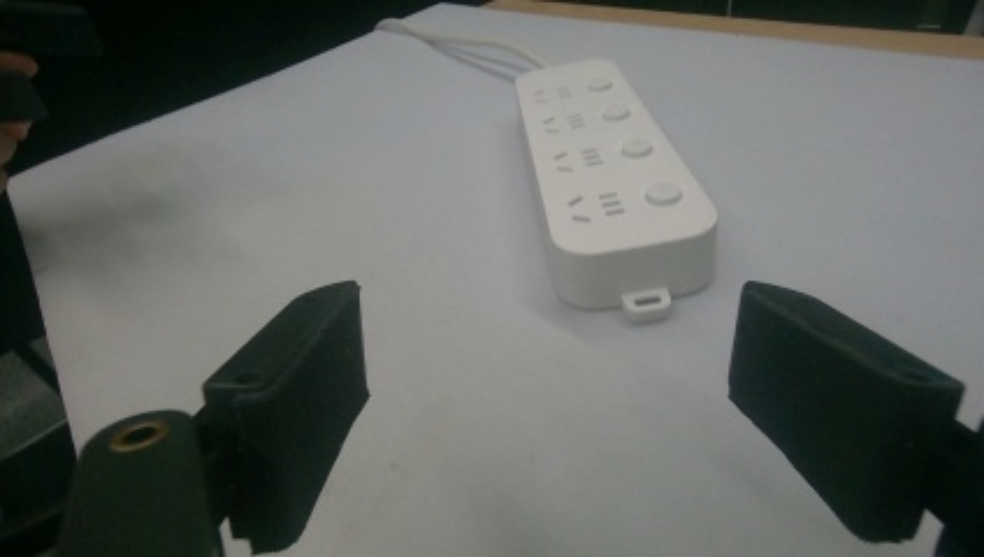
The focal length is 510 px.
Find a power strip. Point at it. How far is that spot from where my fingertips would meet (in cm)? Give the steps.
Where the fingertips would meet: pixel (530, 317), depth ≈ 11.2 cm
Power strip: pixel (630, 212), depth ≈ 20.5 cm
Ahead = object depth - fingertip depth = 20.5 - 11.2 = 9.3 cm
Right of the fingertips ≈ 4.8 cm
Down from the fingertips ≈ -3.6 cm
Straight-line distance = √(ahead² + right² + down²) = √(9.3² + 4.8² + (-3.6)²) = 11.1 cm
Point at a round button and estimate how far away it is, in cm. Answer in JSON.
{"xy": [664, 193], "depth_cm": 20.7}
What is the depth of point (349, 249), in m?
0.28
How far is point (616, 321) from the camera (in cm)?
20.6
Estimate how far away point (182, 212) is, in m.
0.34
